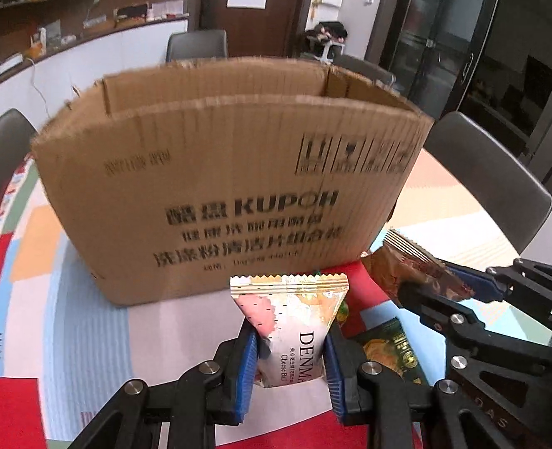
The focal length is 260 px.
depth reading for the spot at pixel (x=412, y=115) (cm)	12.6
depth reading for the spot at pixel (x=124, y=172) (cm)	10.2
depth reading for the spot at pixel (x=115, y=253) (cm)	13.3
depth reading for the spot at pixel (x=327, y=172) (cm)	14.0
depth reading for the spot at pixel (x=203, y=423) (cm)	4.9
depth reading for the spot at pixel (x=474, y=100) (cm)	210.3
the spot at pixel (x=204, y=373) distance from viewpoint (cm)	7.1
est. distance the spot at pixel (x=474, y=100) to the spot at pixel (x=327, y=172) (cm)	337.4
